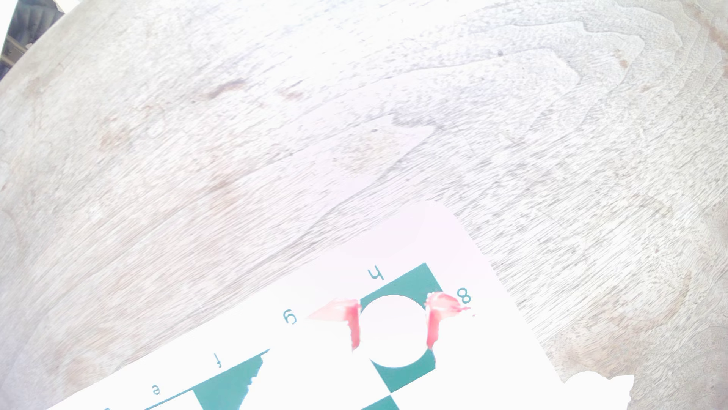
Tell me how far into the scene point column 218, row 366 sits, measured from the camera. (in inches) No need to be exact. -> 7
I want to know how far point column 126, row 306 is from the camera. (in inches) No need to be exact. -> 7
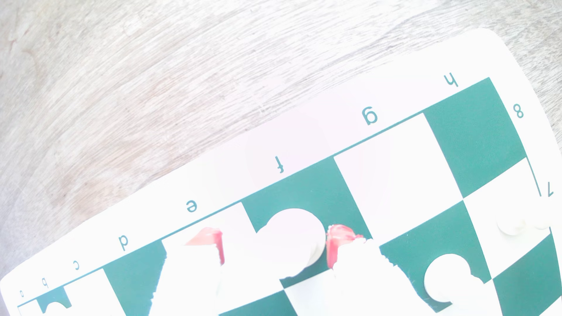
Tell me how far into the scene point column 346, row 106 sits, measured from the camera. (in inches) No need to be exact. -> 5
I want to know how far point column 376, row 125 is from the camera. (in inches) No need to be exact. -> 5
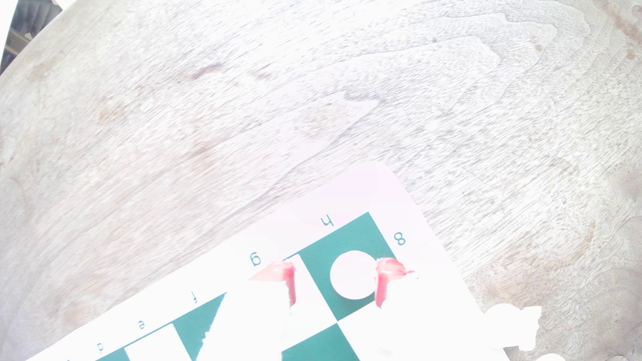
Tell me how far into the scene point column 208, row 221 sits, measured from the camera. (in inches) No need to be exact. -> 8
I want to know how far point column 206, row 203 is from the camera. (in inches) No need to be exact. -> 8
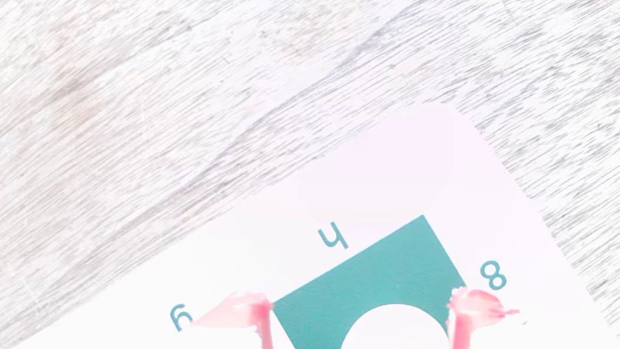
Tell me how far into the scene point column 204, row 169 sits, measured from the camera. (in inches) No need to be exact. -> 6
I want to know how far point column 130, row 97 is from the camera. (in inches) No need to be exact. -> 7
